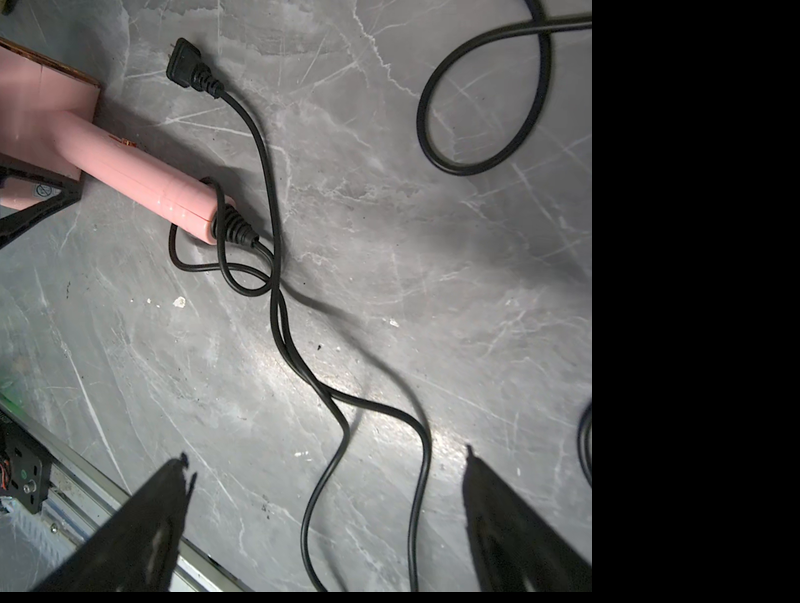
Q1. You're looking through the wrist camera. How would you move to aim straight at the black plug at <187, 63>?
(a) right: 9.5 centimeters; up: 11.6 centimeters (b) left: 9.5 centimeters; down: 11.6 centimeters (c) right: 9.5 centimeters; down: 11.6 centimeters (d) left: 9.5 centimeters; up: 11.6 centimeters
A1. d

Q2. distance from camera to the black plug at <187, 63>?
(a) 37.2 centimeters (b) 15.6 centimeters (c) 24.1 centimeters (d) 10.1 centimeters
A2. c

